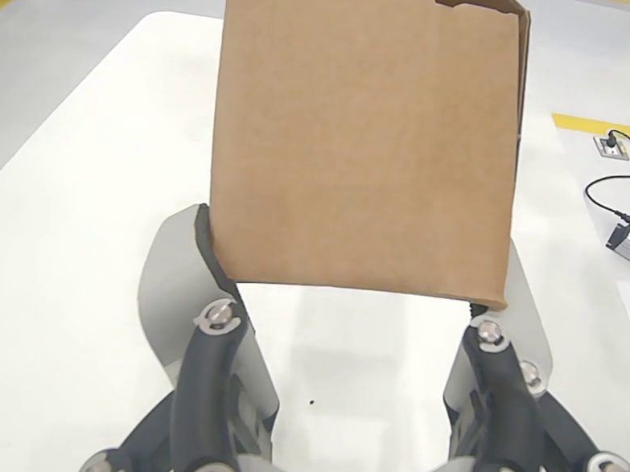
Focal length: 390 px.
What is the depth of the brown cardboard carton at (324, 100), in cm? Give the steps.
Physical size ≈ 8.3 cm
Opposite edges: (217, 91), (519, 117)
Apparent size = √((519 − 217)² + (117 − 91)²) = 303 px
Depth = focal length × physical size ÷ apparent size = 390 × 8.3 ÷ 303 = 10.7 cm
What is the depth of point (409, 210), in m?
0.102
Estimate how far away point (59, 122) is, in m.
0.393
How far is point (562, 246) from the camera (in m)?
0.390
